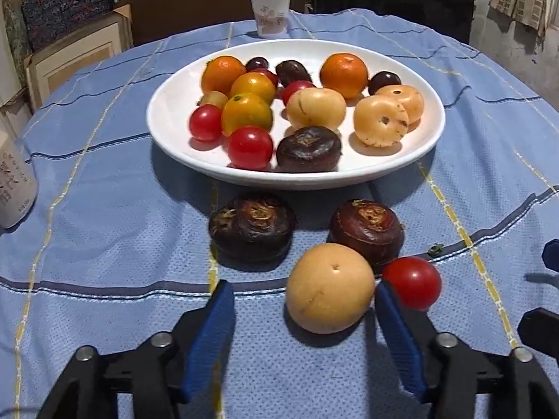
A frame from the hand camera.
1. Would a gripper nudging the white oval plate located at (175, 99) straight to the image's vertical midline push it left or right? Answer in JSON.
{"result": "right"}
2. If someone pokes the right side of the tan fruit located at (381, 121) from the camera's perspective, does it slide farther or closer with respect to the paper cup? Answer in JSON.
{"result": "closer"}
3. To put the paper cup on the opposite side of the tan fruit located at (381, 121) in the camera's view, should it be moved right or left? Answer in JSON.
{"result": "right"}
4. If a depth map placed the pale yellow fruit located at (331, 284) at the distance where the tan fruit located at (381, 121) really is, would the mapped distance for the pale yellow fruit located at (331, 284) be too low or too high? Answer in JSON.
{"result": "too high"}
